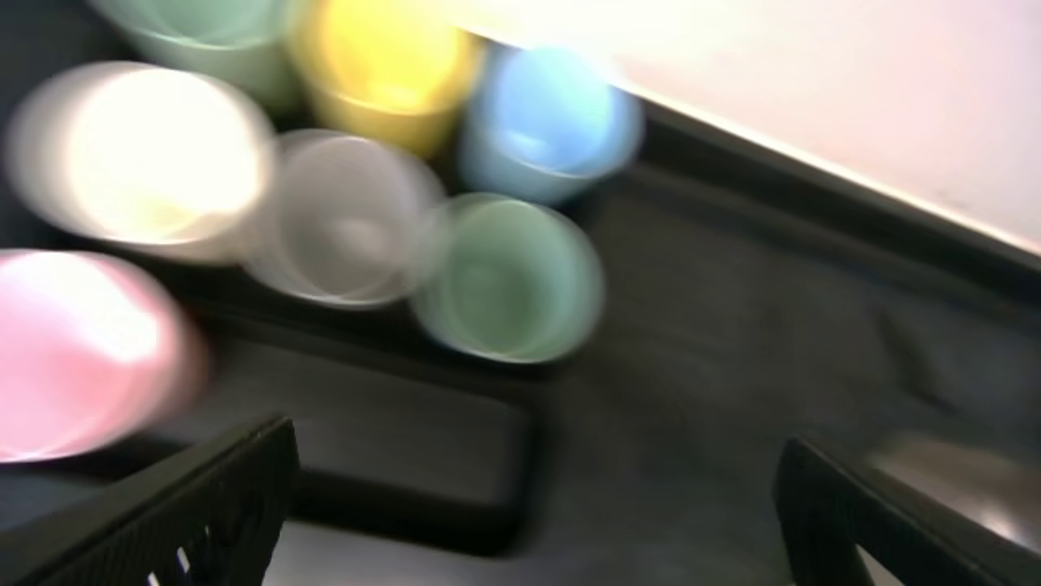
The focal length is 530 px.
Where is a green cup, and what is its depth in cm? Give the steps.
Pixel: (508, 301)
Edge pixels: (491, 359), (531, 206)
Apparent span = sqrt((531 - 491)**2 + (359 - 206)**2) = 158 px
Real span ~ 7.4 cm
Depth = focal length * real span / apparent span = 530 * 7.4 / 158 = 24.8 cm
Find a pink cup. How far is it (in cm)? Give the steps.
Pixel: (100, 357)
Edge pixels: (100, 256), (100, 445)
Apparent span = 445 - 256 = 189 px
Real span ~ 7.1 cm
Depth = focal length * real span / apparent span = 530 * 7.1 / 189 = 19.9 cm
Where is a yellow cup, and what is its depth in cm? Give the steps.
Pixel: (387, 62)
Edge pixels: (294, 36), (469, 92)
Apparent span = sqrt((469 - 294)**2 + (92 - 36)**2) = 184 px
Real span ~ 8.2 cm
Depth = focal length * real span / apparent span = 530 * 8.2 / 184 = 23.6 cm
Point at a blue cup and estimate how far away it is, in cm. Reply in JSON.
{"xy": [555, 124], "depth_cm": 28.0}
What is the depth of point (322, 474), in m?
0.279
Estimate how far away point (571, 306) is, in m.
0.245
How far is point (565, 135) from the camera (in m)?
0.279
